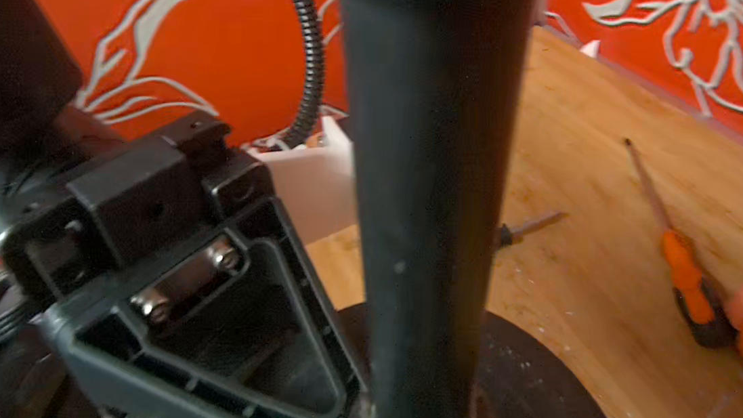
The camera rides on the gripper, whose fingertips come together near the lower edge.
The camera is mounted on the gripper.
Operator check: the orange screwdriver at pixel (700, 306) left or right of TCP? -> Right.
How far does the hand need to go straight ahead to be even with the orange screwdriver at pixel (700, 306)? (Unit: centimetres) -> 23.5 centimetres.
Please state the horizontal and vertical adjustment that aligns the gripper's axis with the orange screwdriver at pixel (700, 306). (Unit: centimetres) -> Right: 23.6 centimetres, down: 19.3 centimetres.
